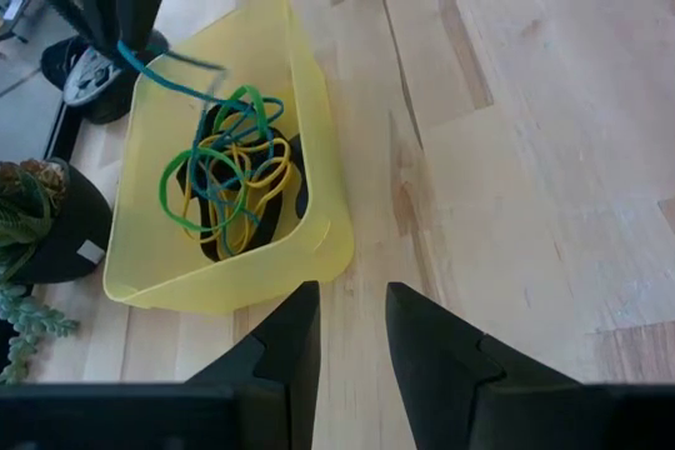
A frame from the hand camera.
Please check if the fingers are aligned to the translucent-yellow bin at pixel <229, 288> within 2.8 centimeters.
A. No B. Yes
A
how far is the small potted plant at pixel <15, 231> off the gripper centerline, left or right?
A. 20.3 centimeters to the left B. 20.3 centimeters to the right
A
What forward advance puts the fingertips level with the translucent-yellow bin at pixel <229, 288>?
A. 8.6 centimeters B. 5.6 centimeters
A
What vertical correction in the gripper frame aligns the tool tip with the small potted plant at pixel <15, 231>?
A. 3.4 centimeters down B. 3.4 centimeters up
A
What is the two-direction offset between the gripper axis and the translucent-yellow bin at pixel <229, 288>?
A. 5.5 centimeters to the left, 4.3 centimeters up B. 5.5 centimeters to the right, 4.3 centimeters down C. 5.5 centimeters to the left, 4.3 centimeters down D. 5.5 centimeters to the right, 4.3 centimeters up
C
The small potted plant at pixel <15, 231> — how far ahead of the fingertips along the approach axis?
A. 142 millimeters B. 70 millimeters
A
